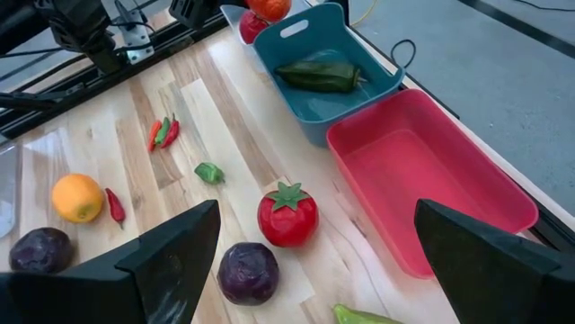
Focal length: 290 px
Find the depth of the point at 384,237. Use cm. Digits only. 29.4
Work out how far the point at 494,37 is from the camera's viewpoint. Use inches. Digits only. 59.0
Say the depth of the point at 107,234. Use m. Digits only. 0.407
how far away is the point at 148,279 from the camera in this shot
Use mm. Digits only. 63
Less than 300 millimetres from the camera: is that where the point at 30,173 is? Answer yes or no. no
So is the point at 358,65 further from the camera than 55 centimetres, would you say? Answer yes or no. no
